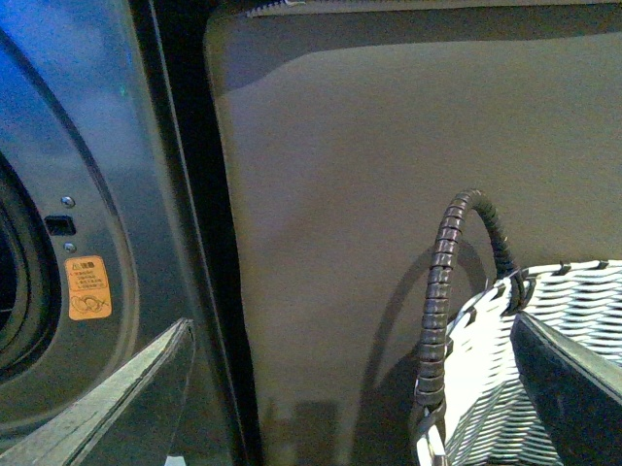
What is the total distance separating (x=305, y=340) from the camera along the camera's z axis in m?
0.334

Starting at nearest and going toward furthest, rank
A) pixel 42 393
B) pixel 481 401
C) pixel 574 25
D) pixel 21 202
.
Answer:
pixel 574 25 < pixel 21 202 < pixel 481 401 < pixel 42 393

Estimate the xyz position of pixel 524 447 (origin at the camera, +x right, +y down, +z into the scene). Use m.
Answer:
(0.217, 0.214, 0.390)

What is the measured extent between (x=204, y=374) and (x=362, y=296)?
0.157m

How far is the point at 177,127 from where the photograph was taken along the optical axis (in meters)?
0.250

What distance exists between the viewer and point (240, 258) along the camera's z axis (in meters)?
0.306

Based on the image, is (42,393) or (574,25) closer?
(574,25)

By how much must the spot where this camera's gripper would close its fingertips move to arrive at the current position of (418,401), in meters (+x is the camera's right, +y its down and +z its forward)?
(0.039, 0.049, 0.068)

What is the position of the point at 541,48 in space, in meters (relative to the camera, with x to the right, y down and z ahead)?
(0.132, -0.109, 0.220)

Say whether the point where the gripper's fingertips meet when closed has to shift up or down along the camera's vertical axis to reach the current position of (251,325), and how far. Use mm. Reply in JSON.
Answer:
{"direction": "down", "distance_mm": 54}

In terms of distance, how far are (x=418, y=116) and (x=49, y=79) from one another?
0.219 metres

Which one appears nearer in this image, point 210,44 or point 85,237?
point 210,44

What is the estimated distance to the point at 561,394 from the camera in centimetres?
8.2

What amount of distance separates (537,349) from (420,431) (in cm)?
9.4

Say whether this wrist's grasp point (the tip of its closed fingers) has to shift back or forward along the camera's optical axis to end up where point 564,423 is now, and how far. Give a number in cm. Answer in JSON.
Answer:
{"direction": "back", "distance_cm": 1.8}

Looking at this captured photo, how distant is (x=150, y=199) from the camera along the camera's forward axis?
258 millimetres

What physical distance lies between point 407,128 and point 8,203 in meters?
0.281

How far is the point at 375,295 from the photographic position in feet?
1.008

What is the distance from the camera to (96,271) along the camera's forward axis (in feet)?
0.963

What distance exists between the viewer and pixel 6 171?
10.18 inches

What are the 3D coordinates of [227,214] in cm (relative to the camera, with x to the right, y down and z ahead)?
(-6.6, -1.9, 30.8)

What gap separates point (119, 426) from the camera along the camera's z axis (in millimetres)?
68

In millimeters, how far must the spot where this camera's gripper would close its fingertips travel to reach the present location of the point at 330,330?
233

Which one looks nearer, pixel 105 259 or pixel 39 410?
pixel 105 259

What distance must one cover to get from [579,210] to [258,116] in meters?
0.229

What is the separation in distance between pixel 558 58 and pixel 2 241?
41.2 cm

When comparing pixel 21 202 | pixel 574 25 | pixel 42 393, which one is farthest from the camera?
pixel 42 393
